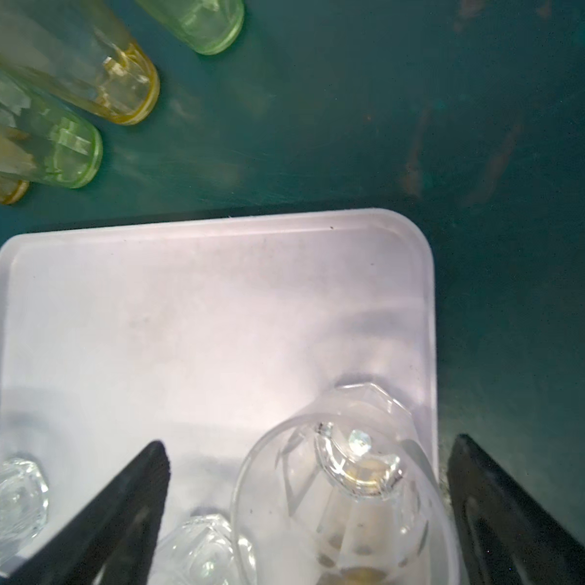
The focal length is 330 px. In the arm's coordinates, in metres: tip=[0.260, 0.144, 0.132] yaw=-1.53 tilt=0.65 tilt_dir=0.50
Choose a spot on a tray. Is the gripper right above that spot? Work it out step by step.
Tray: pixel (185, 283)
Spot straight below the gripper: (356, 375)
Offset right in the picture ≈ -0.130 m
Offset up in the picture ≈ 0.057 m
Picture right, in the arm's axes = (cos(yaw), sin(yaw)) = (cos(-1.53), sin(-1.53)) = (0.041, -0.999)
Picture up, in the arm's axes = (-sin(yaw), cos(yaw)) = (0.999, 0.041)
Move = offset right × picture right + offset up × picture up = -0.130 × (0.041, -0.999) + 0.057 × (0.999, 0.041) = (0.052, 0.132) m
Target = tip + move = (0.260, 0.144) + (0.052, 0.132) = (0.312, 0.276) m
Distance to move = √(0.052² + 0.132²) = 0.142 m
Lined up (within 0.02 m)? 0.142 ≥ 0.02, so no
